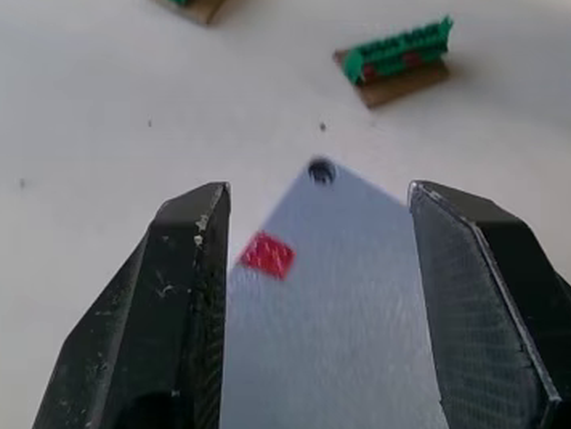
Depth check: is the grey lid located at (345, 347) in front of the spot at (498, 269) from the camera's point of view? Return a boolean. false
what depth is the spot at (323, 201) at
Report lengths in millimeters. 157 millimeters
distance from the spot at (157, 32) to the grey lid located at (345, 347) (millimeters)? 159 millimeters
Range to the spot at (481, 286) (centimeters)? 7.4 centimeters
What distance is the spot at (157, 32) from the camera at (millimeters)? 244 millimeters
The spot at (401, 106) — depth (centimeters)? 25.1 centimeters
